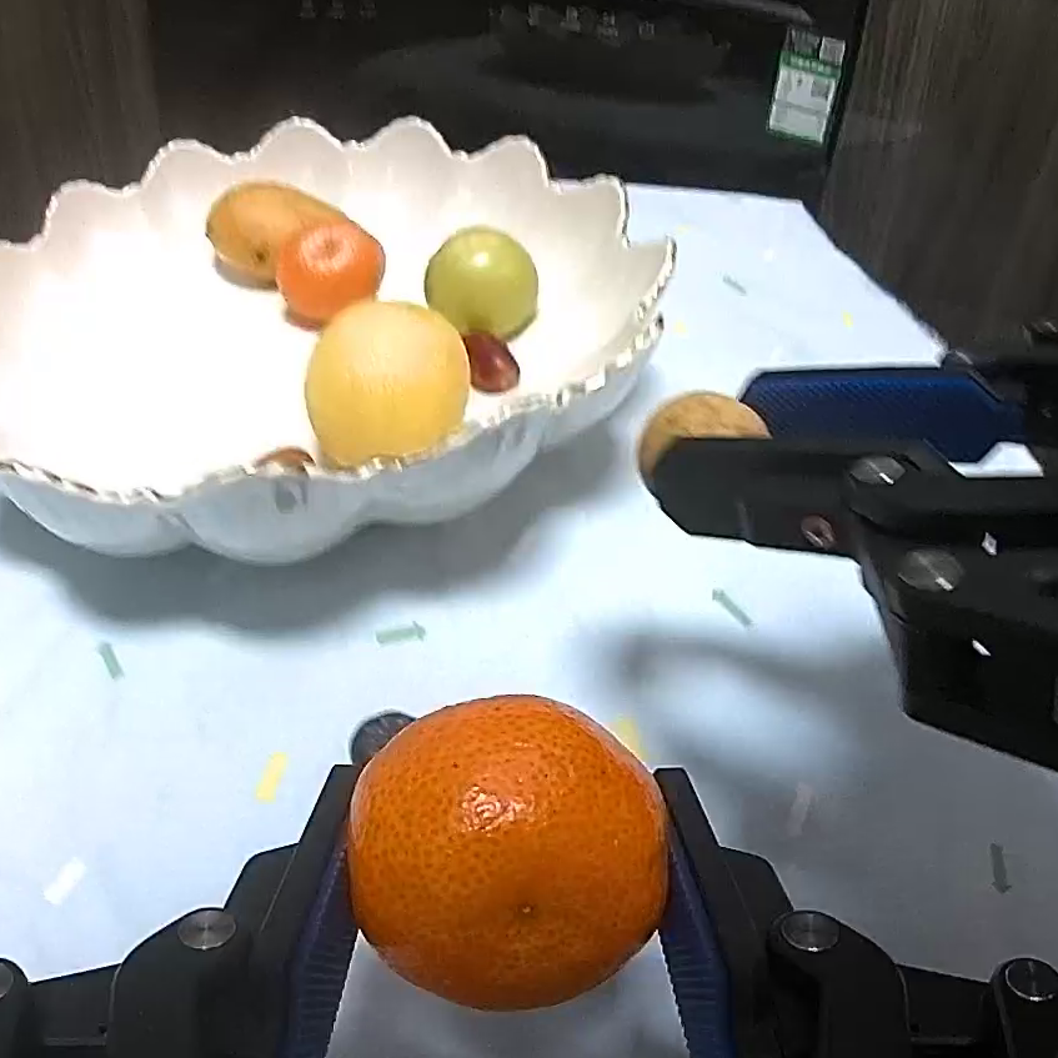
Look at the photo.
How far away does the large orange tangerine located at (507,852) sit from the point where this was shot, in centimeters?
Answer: That's 8 cm.
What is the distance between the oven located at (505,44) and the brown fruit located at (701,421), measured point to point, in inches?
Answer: That's roughly 20 in.
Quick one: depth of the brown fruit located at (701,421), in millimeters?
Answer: I'd say 138 mm.
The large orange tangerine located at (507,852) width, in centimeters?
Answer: Something like 4 cm.
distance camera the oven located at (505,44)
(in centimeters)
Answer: Estimated at 46 cm.
